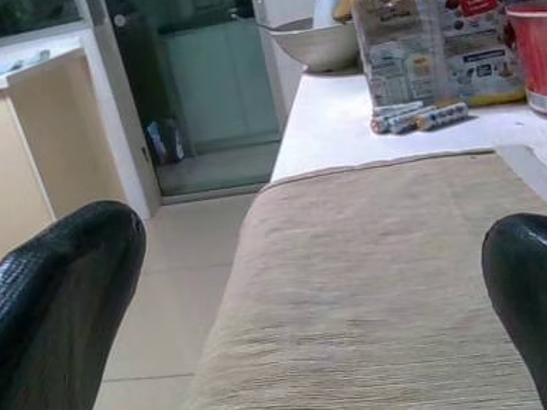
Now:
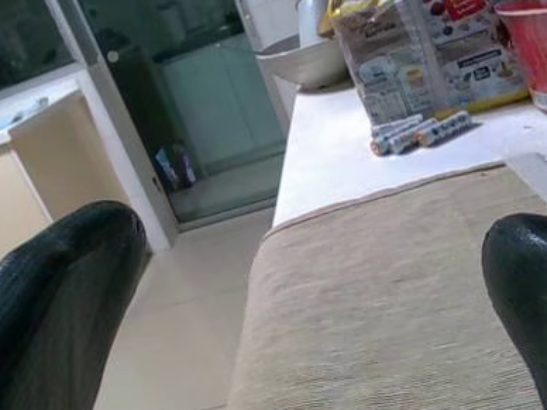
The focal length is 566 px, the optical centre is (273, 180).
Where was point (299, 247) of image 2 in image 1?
[295, 199]
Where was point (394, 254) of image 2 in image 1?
[383, 213]
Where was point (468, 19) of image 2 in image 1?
[479, 16]
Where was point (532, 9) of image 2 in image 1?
[540, 12]
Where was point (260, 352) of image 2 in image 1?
[251, 279]
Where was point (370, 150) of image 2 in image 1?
[369, 127]
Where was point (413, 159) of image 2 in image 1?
[409, 140]
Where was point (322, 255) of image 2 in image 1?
[315, 208]
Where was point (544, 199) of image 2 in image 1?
[526, 182]
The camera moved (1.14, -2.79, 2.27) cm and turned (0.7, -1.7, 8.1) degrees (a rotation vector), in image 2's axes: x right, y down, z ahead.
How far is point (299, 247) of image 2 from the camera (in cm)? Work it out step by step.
In image 1: (295, 199)
Lens distortion: small
With the camera's turn undone = (295, 199) rotated by (-0.7, 1.7, -8.1) degrees = (315, 201)
Shift in y = 201 - 247 = -46 px
Pixels from centre = 201 - 180 = 21 px
Depth = (focal length · move down - pixels from centre · move ahead) / shift = (566 · (-2.79) - 21 · 2.27) / (-46) = (-1579.14 - 47.67) / (-46) = -1626.81 / (-46) = 35.4 cm
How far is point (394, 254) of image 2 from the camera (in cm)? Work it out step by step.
In image 1: (383, 213)
Lens distortion: small
With the camera's turn undone = (383, 213) rotated by (-0.7, 1.7, -8.1) degrees = (405, 203)
Shift in y = 203 - 254 = -51 px
Pixels from centre = 203 - 180 = 23 px
Depth = (focal length · move down - pixels from centre · move ahead) / shift = (566 · (-2.79) - 23 · 2.27) / (-51) = (-1579.14 - 52.21) / (-51) = -1631.35 / (-51) = 32.0 cm
